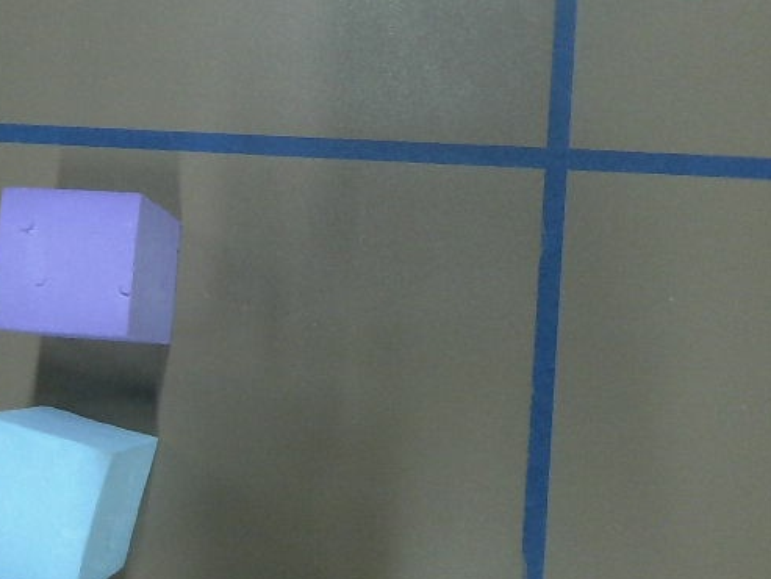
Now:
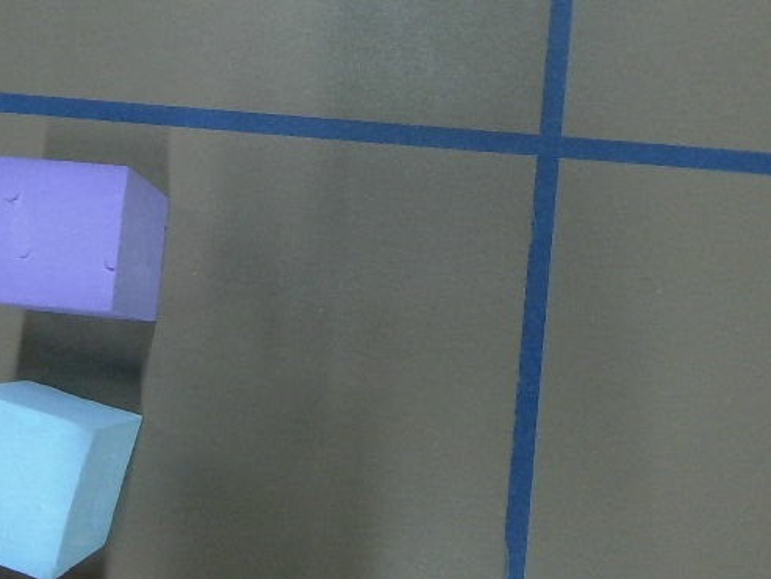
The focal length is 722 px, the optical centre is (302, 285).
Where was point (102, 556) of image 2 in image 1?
[121, 578]
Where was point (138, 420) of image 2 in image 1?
[154, 442]
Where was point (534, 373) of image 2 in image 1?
[548, 386]
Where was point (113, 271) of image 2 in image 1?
[128, 296]
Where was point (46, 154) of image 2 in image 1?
[60, 183]
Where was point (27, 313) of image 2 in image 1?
[43, 340]
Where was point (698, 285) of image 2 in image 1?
[711, 294]
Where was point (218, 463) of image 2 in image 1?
[235, 484]
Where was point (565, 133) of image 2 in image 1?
[572, 146]
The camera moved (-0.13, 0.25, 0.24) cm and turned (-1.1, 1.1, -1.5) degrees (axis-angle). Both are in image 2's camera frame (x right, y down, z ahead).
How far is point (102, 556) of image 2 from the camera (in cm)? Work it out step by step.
Same point in image 1: (121, 578)
Lens distortion: small
With the camera's turn undone = (121, 578) rotated by (1.1, -1.1, 1.5) degrees = (100, 558)
Disparity in x = 100 - 102 = -2 px, too small to triangulate
Depth by eye: about 33.7 cm
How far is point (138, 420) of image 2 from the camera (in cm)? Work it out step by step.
Same point in image 1: (154, 442)
Lens distortion: small
With the camera's turn undone = (154, 442) rotated by (1.1, -1.1, 1.5) degrees = (136, 424)
Disparity in y = 424 - 420 = 4 px, too small to triangulate
Depth by eye: about 33.7 cm
